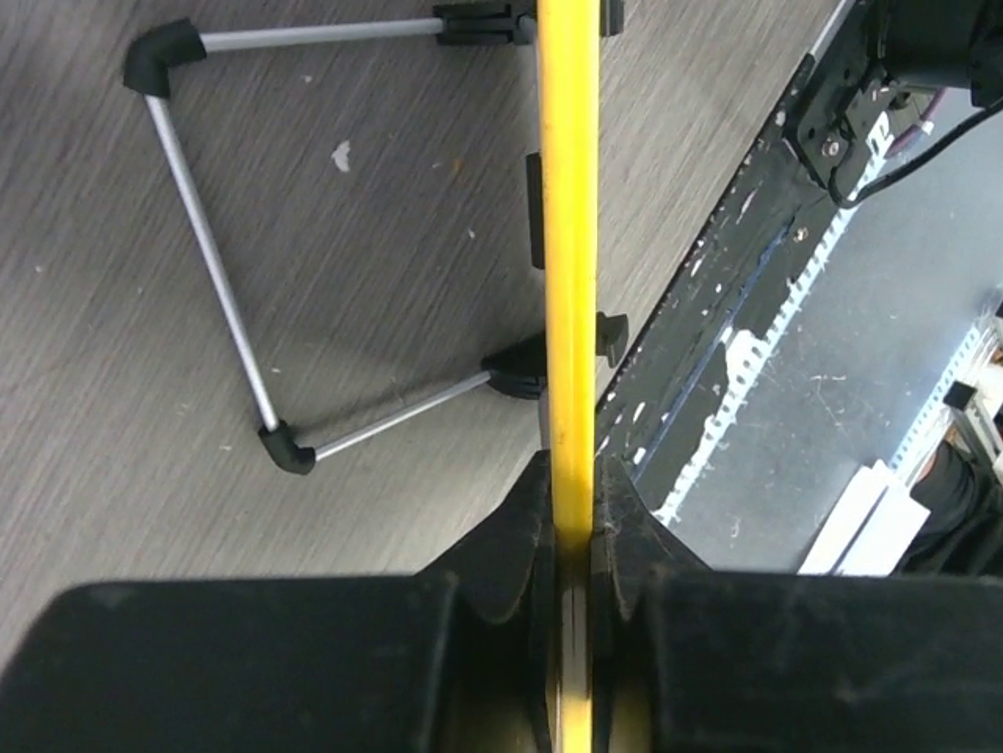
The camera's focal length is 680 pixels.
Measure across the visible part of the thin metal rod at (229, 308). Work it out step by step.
Physical span: about 11.7 cm
Endpoints: (154, 98), (273, 429)
Apparent span = sqrt((273 - 154)^2 + (429 - 98)^2) = 352 px
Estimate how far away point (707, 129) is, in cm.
35.0
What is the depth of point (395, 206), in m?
0.259
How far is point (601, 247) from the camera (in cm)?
33.6
